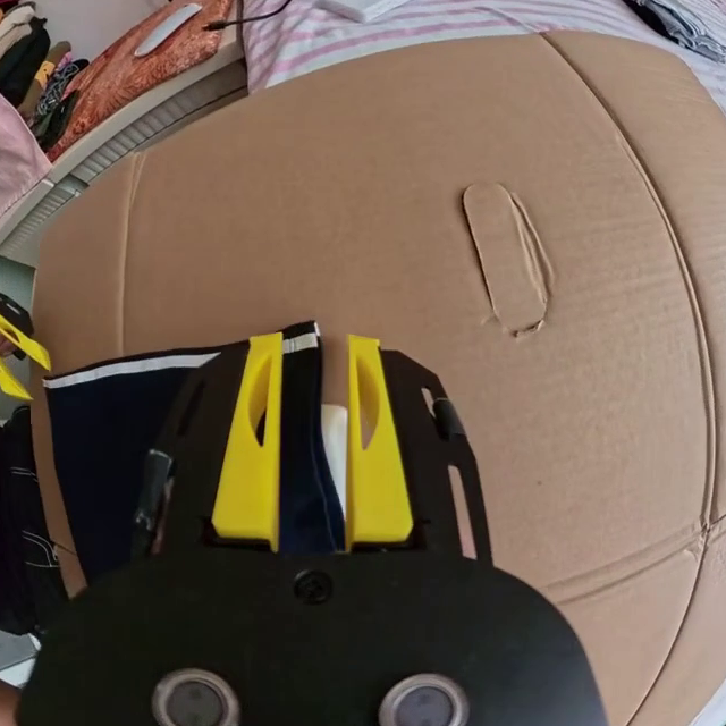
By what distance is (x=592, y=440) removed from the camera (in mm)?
212

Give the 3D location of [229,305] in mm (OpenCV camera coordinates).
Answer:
(-130, -56, 292)

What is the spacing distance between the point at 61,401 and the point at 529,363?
0.56 m

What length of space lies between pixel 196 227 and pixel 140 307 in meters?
0.12

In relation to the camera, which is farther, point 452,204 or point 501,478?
point 452,204

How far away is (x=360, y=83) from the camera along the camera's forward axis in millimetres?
314

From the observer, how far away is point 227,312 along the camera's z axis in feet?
0.96

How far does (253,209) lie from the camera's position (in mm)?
307

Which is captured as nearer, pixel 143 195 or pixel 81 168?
pixel 143 195

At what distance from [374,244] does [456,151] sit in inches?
5.29

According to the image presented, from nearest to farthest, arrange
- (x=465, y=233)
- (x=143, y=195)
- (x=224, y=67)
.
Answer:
1. (x=465, y=233)
2. (x=143, y=195)
3. (x=224, y=67)

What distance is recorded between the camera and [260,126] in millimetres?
332

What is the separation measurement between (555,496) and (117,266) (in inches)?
21.80

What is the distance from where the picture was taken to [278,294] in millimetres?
284

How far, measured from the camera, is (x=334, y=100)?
1.036 feet

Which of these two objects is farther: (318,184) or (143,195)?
(143,195)

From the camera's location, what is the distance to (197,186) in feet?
1.09

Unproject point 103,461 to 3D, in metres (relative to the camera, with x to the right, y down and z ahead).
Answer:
(-0.301, 0.123, 0.288)

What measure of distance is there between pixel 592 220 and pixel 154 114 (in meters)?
1.01

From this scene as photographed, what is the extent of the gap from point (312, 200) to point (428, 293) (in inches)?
6.01

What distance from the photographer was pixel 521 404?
22.9cm

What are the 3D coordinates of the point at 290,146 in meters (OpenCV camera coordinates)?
(-0.077, -0.251, 0.314)

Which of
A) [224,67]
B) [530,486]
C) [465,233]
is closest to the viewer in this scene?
[530,486]
